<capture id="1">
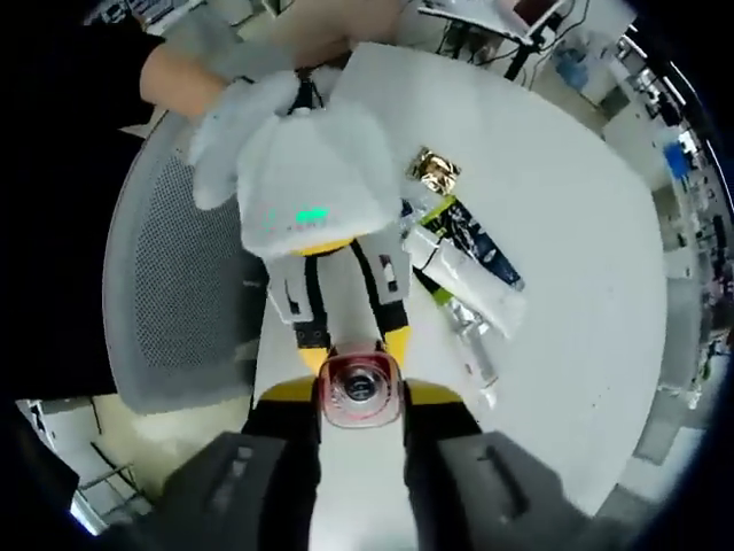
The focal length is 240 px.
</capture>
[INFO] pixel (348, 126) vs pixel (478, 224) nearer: pixel (348, 126)
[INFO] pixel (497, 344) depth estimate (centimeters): 26.6
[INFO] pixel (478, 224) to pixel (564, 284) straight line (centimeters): 18.2
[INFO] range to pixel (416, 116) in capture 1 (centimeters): 32.0
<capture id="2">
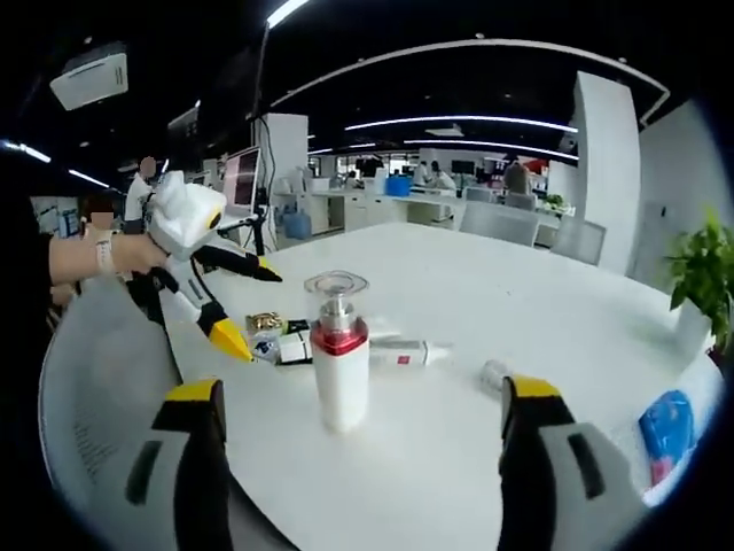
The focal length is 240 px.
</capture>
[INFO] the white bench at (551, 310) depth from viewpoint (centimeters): 40.7
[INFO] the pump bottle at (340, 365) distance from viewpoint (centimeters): 17.0
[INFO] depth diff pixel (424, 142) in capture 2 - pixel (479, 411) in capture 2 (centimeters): 465.6
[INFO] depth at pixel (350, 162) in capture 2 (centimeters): 511.2
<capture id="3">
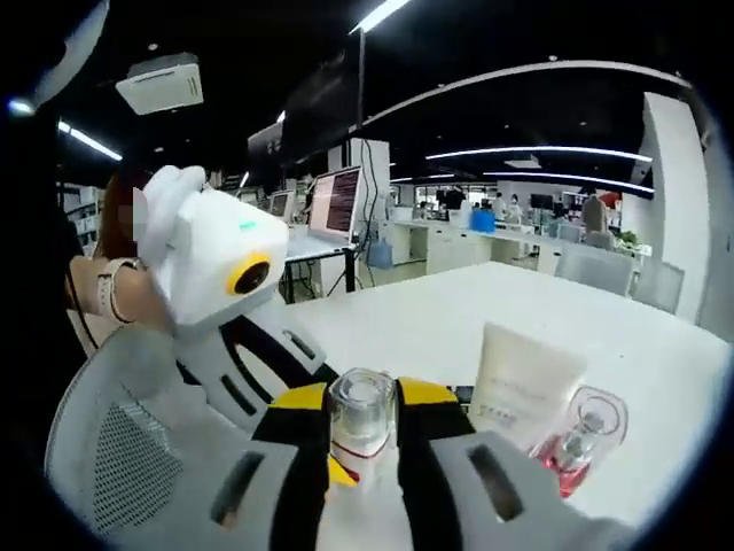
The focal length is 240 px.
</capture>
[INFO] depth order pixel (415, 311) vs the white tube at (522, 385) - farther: pixel (415, 311)
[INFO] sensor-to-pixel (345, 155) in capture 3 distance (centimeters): 77.9
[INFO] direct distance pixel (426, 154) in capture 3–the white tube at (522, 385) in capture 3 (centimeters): 541.5
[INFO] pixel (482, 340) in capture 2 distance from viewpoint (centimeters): 34.7
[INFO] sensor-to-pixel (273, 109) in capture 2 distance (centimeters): 376.6
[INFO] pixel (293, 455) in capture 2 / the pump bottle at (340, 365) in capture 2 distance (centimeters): 12.2
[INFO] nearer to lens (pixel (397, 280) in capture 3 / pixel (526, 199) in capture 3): pixel (397, 280) in capture 3
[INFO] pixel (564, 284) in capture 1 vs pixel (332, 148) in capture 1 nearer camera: pixel (332, 148) in capture 1
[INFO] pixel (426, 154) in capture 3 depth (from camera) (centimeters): 464.5
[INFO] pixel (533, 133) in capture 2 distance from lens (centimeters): 350.4
